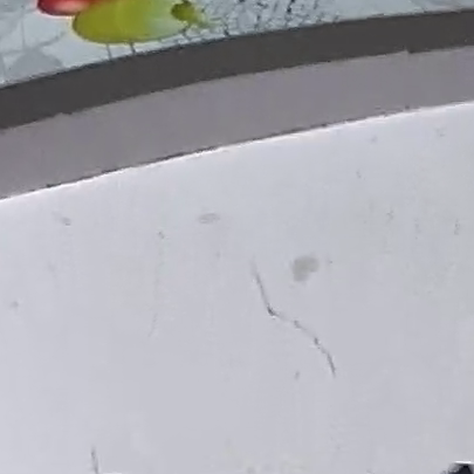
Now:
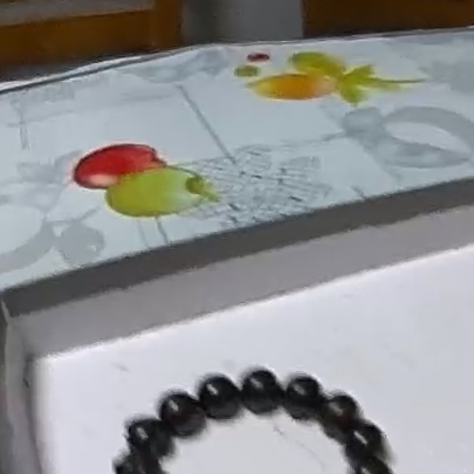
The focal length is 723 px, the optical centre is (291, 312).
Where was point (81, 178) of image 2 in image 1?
[46, 5]
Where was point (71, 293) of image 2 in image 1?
[0, 119]
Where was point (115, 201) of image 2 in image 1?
[83, 28]
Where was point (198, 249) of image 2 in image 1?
[167, 65]
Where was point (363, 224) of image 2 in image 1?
[394, 48]
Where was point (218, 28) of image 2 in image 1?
out of view
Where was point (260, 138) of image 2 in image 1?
out of view
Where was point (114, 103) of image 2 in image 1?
out of view
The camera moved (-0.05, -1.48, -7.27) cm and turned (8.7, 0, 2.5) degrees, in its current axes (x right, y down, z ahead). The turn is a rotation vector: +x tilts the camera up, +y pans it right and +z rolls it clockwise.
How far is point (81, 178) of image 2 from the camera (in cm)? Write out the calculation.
Match in image 1: (46, 5)
Lens distortion: too large to triangulate
Depth by eye ~ 38.8 cm
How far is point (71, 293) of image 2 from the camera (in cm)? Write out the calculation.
Match in image 1: (0, 119)
Lens distortion: too large to triangulate
Depth by eye ~ 26.3 cm
